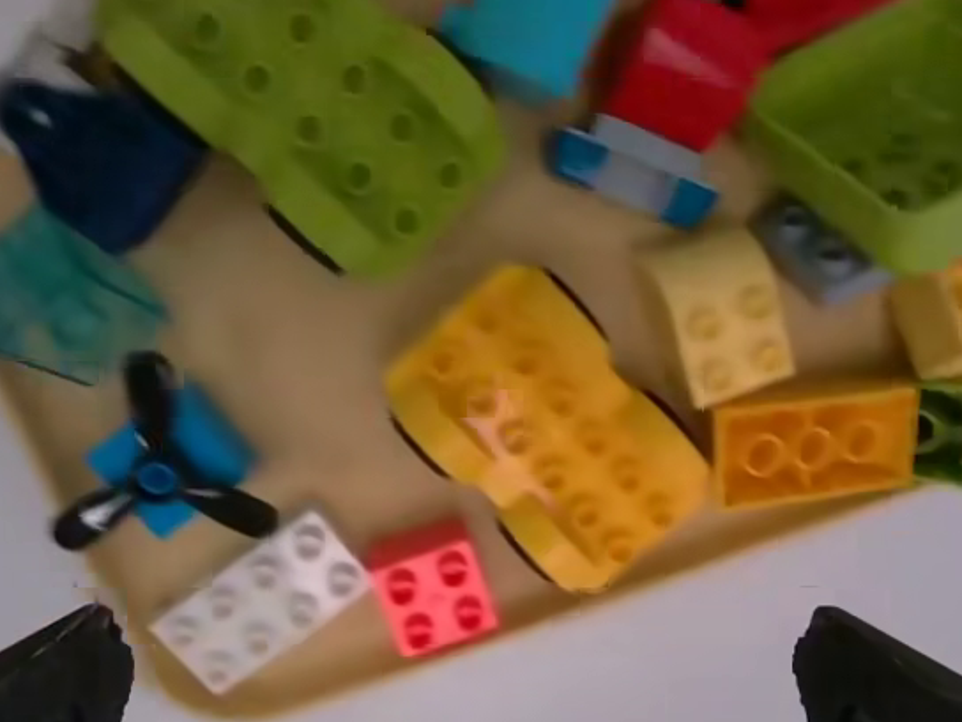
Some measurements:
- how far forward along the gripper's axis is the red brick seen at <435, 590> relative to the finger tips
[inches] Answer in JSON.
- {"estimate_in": 3.6}
